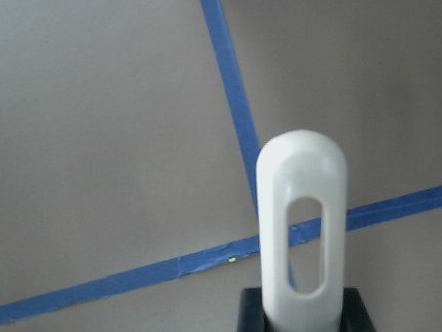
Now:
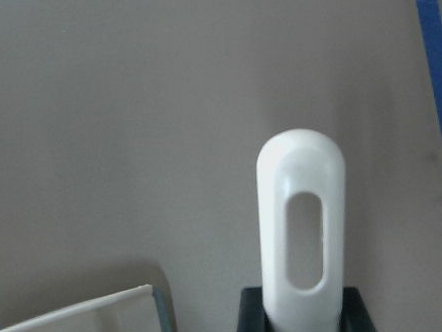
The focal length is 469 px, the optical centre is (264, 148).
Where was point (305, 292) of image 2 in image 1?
moved
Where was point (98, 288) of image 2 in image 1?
out of view
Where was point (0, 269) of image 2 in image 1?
out of view
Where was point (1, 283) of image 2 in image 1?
out of view
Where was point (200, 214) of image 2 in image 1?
out of view
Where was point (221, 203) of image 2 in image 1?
out of view
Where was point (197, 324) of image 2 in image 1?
out of view
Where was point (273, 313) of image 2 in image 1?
moved
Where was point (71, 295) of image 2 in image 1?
out of view
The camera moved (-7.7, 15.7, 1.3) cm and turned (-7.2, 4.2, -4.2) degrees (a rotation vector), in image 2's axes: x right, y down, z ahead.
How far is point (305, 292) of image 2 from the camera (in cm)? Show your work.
In image 1: it moved, so can't triangulate
Depth ~ 14.0 cm
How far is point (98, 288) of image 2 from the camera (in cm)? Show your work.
In image 1: out of view, so can't triangulate
Depth ~ 23.2 cm
